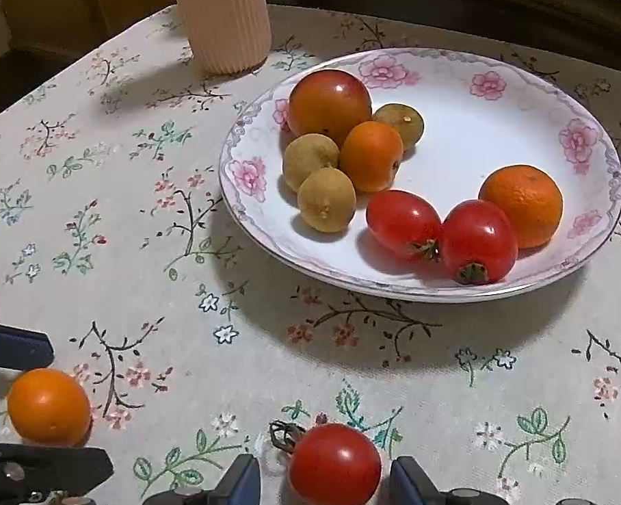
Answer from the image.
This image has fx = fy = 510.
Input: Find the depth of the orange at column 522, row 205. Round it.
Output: The orange at column 522, row 205 sits about 19 centimeters away.
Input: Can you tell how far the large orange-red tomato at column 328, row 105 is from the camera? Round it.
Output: 23 centimeters or so.
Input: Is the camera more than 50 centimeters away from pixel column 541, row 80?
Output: no
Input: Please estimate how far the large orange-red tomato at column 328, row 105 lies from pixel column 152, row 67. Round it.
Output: I get 21 centimeters.
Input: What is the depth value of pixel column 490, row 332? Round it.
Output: 19 centimeters, roughly.
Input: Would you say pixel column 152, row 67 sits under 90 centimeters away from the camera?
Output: yes
